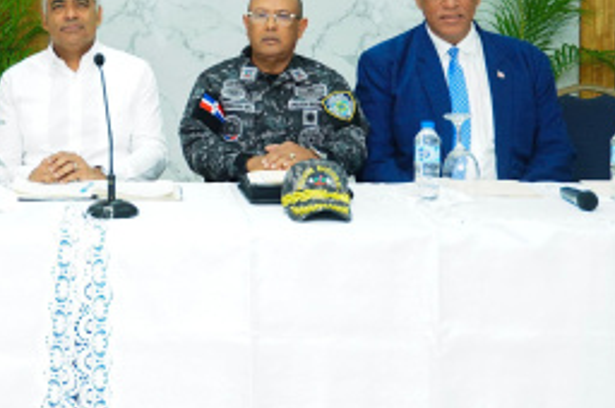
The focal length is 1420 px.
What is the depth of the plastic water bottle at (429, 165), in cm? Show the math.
Opposite edges: (429, 120), (425, 200)
Real size parallel to the image plane ~ 17.3 cm
Apparent size = sqrt((429 - 425)**2 + (200 - 120)**2) = 80 px
Distance = focal length * real size / apparent size = 1420 * 17.3 / 80 = 307.1 cm
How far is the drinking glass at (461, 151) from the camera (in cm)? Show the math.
Opposite edges: (461, 112), (461, 180)
Real size parallel to the image plane ~ 16.0 cm
Apparent size = 180 - 112 = 68 px
Distance = focal length * real size / apparent size = 1420 * 16.0 / 68 = 334.1 cm
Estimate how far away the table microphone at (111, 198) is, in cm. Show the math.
Opposite edges: (94, 52), (130, 218)
Real size parallel to the image plane ~ 34.6 cm
Apparent size = sqrt((130 - 94)**2 + (218 - 52)**2) = 170 px
Distance = focal length * real size / apparent size = 1420 * 34.6 / 170 = 289.0 cm
